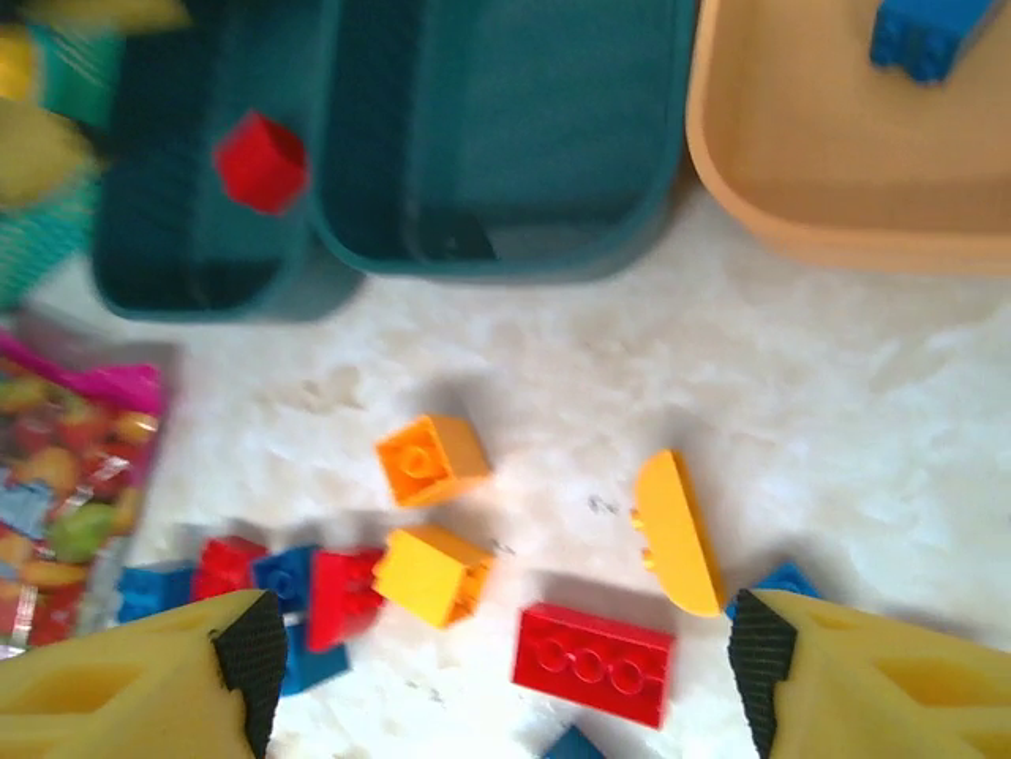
Input: If every pixel's x is replaced by image width minus x, does the red lego located at (597, 663) then sit to the right or left of the blue brick located at (307, 671)?
Output: left
Input: To turn away from the blue brick located at (307, 671), should the wrist camera pan right or left?
Output: right
